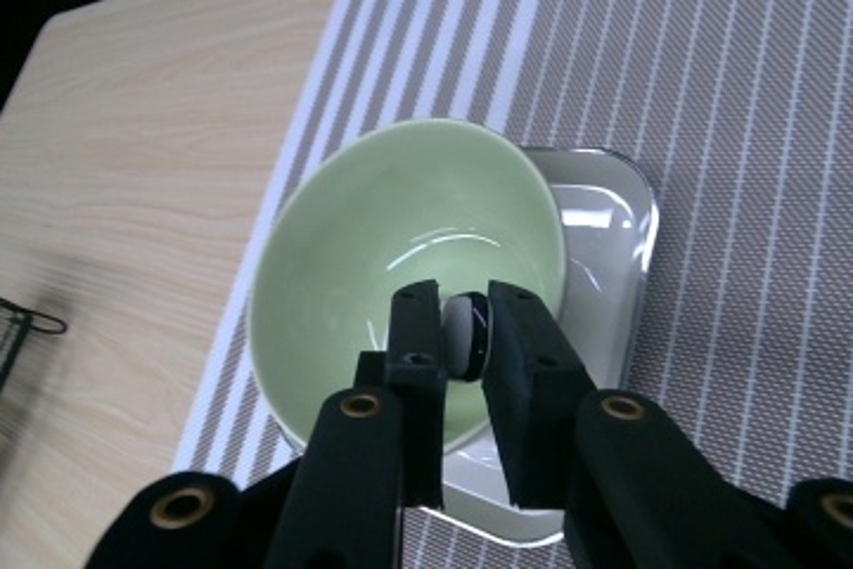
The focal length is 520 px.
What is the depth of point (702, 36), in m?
0.22
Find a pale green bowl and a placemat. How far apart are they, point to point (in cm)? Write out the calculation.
Pale green bowl: at (425, 207), depth ≈ 21.5 cm
Placemat: at (747, 93), depth ≈ 20.0 cm
Gap in the image plane ≈ 13.3 cm
Depth gap = 21.5 - 20.0 = 1.5 cm
Total distance = sqrt(gap in the image plane^2 + depth gap^2) = sqrt(13.3^2 + 1.5^2) = 13.4 cm
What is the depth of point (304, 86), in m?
0.34
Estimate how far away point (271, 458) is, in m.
0.26
